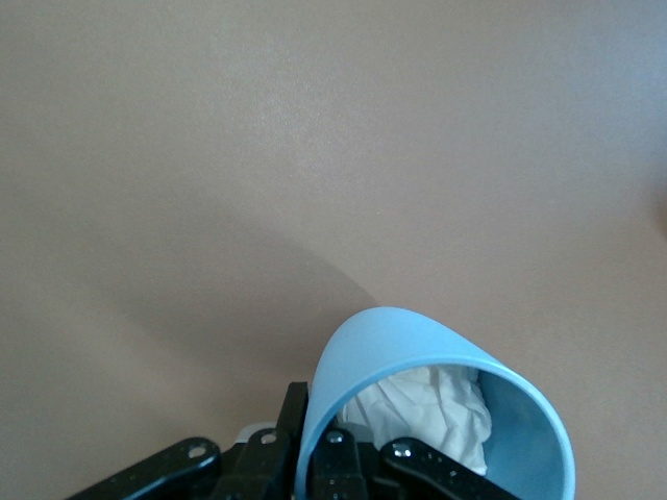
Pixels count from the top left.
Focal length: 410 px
Query: Which has the lower depth value, pixel x=392, y=429 or pixel x=182, y=180? Reply in plain English.
Result: Of the two, pixel x=392, y=429 and pixel x=182, y=180, the one nearest the camera is pixel x=392, y=429.
Query: Which has the lower depth value, pixel x=46, y=80 or pixel x=576, y=424? Reply in plain English.
Result: Of the two, pixel x=46, y=80 and pixel x=576, y=424, the one nearest the camera is pixel x=46, y=80.
Query: For this image, determine the depth of pixel x=35, y=341. Reply in plain English.
Result: The distance between the lens and pixel x=35, y=341 is 22.1 centimeters.
Query: What's the as-the-crow-flies distance from pixel x=182, y=180 to pixel x=46, y=80? Reply in plain English.
Result: Measured in 3D, the distance from pixel x=182, y=180 to pixel x=46, y=80 is 8.7 centimeters.
